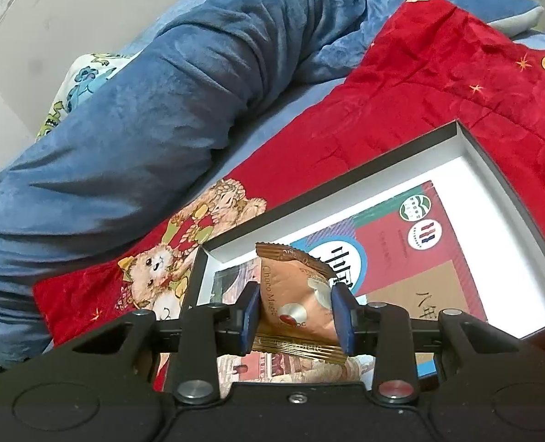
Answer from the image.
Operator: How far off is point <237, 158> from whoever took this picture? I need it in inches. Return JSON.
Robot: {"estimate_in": 26.0}
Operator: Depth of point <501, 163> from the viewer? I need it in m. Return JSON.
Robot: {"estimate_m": 0.253}
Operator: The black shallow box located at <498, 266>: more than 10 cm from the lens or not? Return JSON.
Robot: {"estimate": true}
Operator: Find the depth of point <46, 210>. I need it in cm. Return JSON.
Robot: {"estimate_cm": 55.4}
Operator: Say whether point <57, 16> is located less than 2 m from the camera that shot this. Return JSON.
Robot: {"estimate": true}
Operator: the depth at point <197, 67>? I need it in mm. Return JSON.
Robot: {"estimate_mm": 554}
